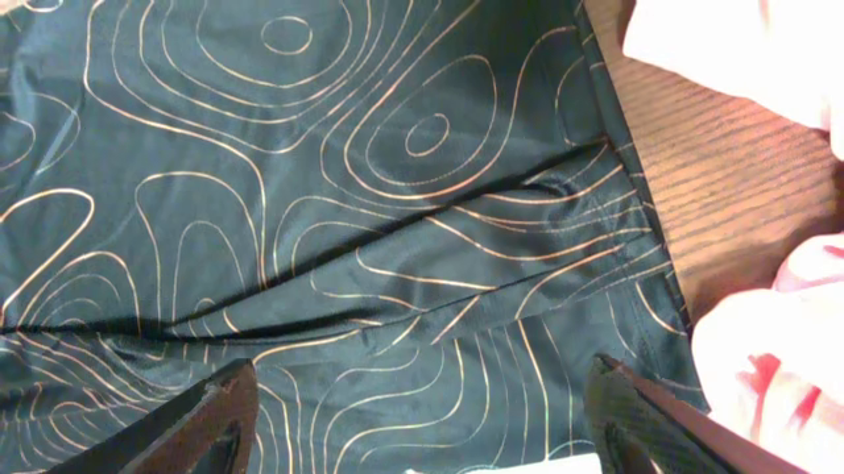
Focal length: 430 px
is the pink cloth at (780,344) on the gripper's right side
yes
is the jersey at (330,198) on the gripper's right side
no
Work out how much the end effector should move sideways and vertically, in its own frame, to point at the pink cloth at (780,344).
14.4 cm to the right, 3.9 cm down
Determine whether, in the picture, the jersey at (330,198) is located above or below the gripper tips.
above
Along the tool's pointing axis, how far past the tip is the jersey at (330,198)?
14.8 cm
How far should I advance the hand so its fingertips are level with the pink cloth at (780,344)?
6.5 cm
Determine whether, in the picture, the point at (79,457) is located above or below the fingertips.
below
